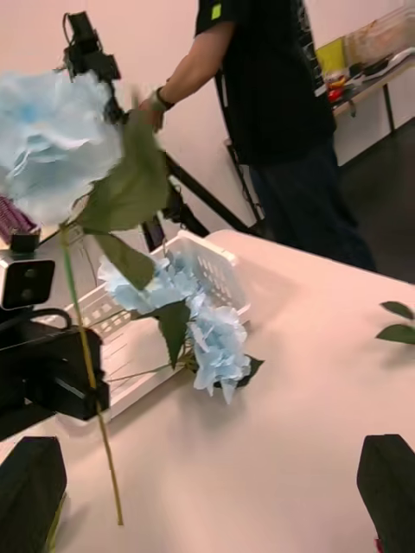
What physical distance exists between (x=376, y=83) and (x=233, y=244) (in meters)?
1.491

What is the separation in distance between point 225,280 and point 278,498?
0.356 metres

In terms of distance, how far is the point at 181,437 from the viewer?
17.95 inches

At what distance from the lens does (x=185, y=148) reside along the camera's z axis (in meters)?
2.141

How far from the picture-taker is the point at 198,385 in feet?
1.429

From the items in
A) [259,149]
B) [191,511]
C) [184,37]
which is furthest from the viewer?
[184,37]

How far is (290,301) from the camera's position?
23.28 inches

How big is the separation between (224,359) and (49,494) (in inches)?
15.00

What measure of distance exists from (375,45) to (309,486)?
2.573 metres

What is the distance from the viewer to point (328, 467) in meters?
0.347

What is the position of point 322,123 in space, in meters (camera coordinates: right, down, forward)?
(0.346, -0.451, 0.983)

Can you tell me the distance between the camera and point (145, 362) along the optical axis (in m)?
0.615

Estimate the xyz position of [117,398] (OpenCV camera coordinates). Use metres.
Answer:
(-0.130, 0.183, 0.512)

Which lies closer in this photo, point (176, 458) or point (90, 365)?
point (90, 365)

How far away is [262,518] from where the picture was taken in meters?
0.335

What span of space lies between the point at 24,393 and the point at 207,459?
25.1 cm

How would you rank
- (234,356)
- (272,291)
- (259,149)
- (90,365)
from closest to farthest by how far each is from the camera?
(90,365)
(234,356)
(272,291)
(259,149)

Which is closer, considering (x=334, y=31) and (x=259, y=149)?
(x=259, y=149)

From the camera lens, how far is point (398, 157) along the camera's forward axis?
253.5 centimetres

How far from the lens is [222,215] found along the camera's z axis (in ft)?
3.811

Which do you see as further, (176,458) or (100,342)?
(176,458)

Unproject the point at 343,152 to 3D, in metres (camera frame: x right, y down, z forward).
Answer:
(1.137, -1.014, 2.731)

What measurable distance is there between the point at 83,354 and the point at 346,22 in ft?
9.602
